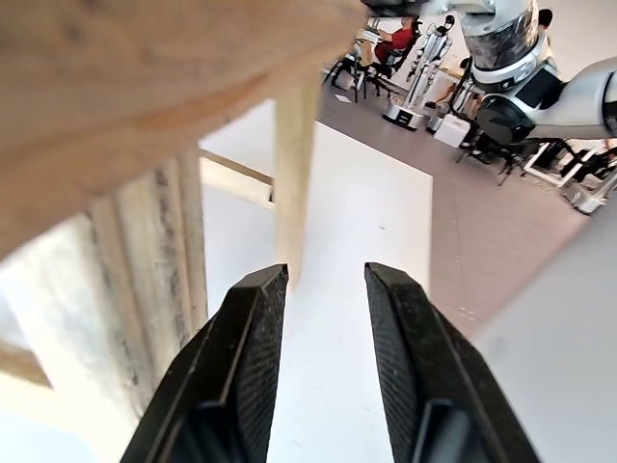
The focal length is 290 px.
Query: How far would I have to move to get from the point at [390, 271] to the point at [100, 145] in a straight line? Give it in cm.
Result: 7.6 cm
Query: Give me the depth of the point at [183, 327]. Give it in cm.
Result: 10.0 cm
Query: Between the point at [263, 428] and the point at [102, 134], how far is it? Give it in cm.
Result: 7.4 cm
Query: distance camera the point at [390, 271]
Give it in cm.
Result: 8.5 cm
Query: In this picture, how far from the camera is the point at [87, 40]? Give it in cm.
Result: 5.3 cm
